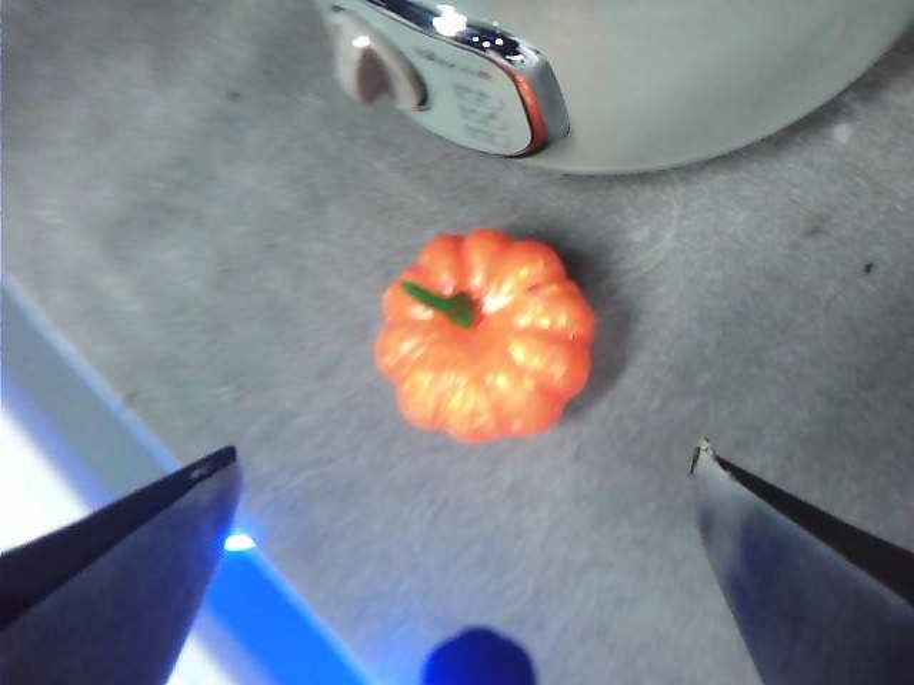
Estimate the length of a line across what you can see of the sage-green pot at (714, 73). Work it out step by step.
Actual size ≈ 17.7 cm
Edge pixels: (342, 87), (846, 87)
Size in pixels = 846 − 342 = 504 px
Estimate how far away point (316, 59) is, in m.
0.319
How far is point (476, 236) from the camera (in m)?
0.242
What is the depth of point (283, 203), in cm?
31.1
